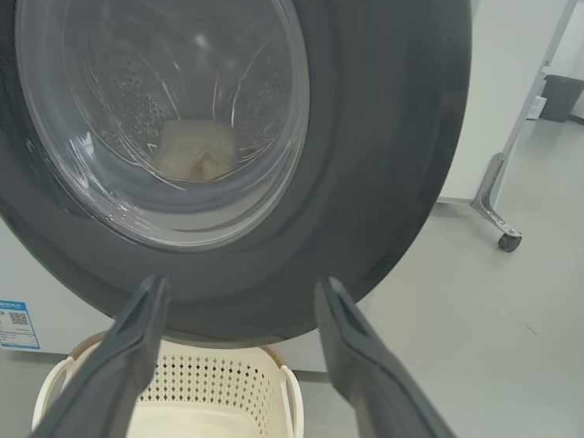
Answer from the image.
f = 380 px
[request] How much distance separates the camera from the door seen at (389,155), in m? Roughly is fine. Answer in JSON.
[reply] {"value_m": 0.25}
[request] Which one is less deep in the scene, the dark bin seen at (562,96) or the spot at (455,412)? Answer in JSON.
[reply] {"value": "spot at (455,412)"}
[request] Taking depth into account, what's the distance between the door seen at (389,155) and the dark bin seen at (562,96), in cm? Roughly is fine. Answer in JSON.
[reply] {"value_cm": 376}
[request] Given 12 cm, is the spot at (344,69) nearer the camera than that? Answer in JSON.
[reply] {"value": false}
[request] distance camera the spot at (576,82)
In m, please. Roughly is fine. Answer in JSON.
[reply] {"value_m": 3.17}
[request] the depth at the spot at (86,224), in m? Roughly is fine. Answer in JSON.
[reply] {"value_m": 0.42}
